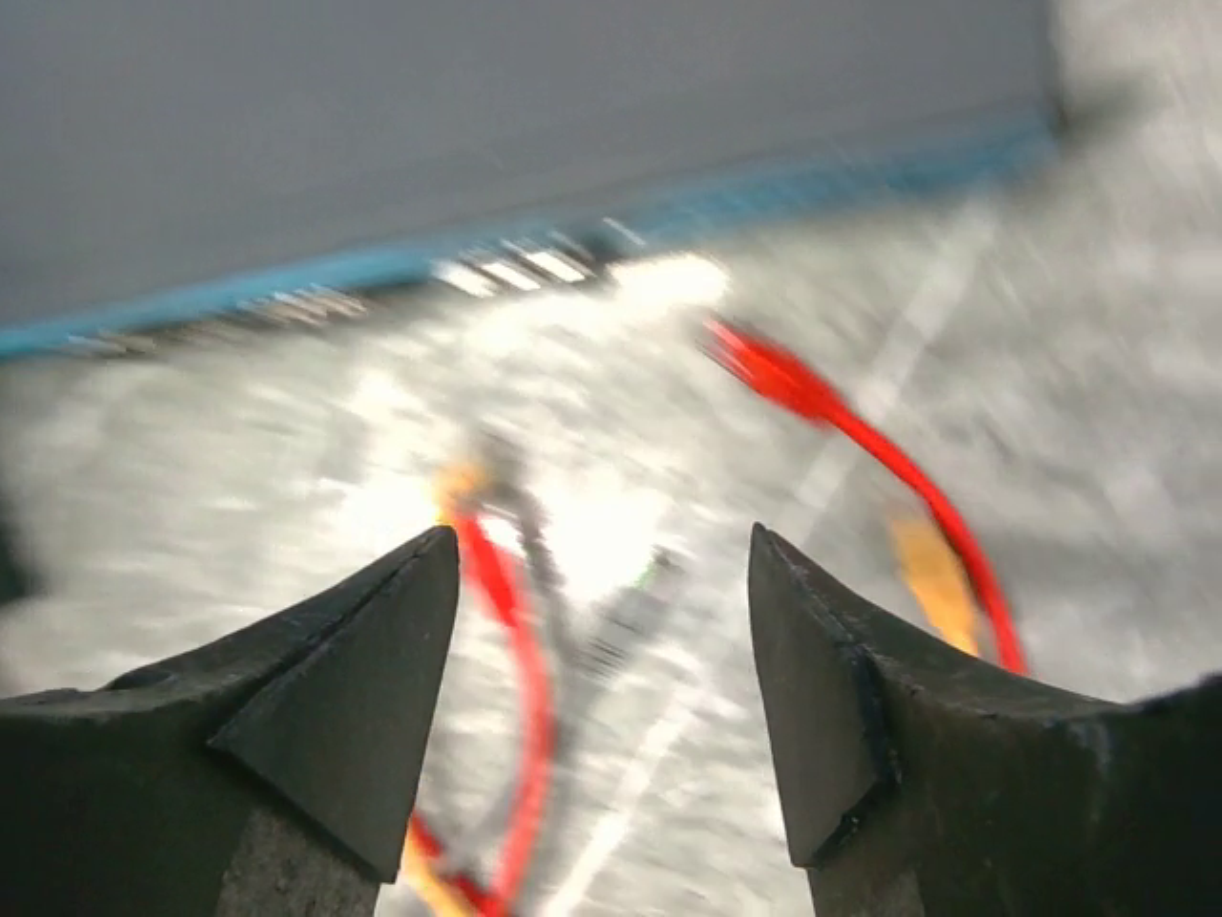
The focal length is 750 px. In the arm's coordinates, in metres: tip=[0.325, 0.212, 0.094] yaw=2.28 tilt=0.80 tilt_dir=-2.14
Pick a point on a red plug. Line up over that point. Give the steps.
Red plug: pixel (766, 367)
Spot straight below the gripper: (691, 481)
Offset right in the picture: about 0.023 m
Offset up in the picture: about 0.034 m
Picture right, in the arm's axes = (cos(yaw), sin(yaw)) = (cos(2.28), sin(2.28)) = (-0.651, 0.759)
Picture up, in the arm's axes = (-sin(yaw), cos(yaw)) = (-0.759, -0.651)
Move = offset right * picture right + offset up * picture up = 0.023 * (-0.651, 0.759) + 0.034 * (-0.759, -0.651) = (-0.041, -0.005) m
Target = tip + move = (0.325, 0.212) + (-0.041, -0.005) = (0.284, 0.207) m
Distance to move = sqrt((-0.041)^2 + (-0.005)^2) = 0.041 m
Lined up before moving (within 0.02 m)? 0.041 >= 0.02, so no
